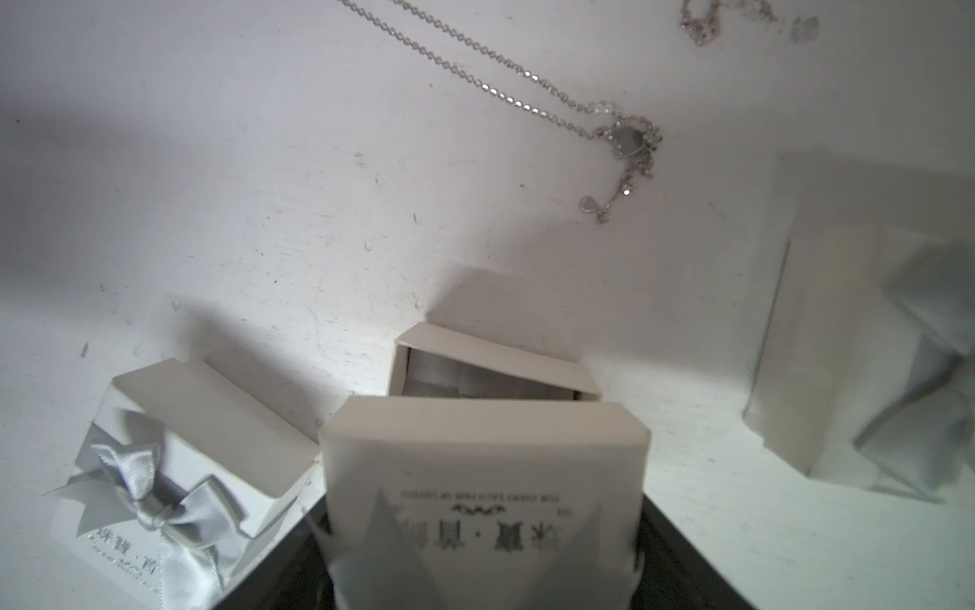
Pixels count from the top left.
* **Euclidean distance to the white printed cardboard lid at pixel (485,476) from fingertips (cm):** 2.9
